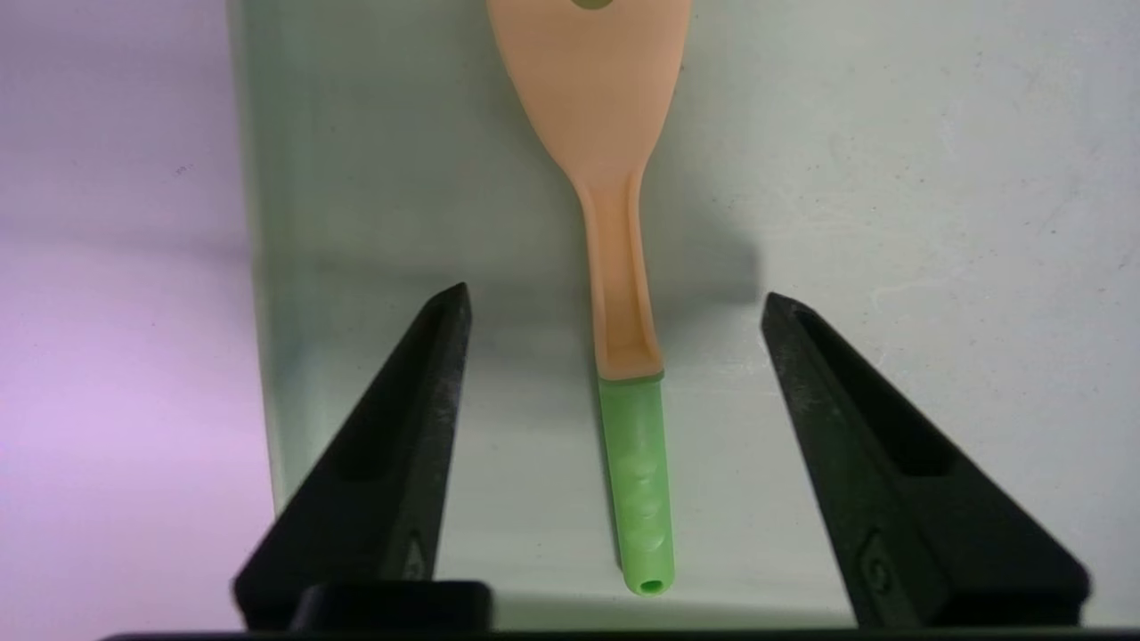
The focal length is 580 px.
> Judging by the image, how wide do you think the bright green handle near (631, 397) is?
Width-wise, the bright green handle near (631, 397) comes in at 14mm.
